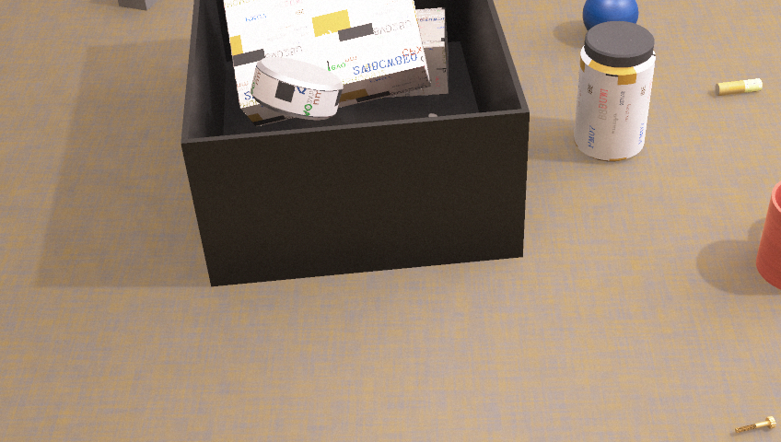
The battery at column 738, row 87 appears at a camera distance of 123.0 centimeters.
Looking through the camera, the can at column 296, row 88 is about 100.1 centimeters away.
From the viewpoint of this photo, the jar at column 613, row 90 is 109.1 centimeters away.
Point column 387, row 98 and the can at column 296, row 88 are 27.3 centimeters apart.
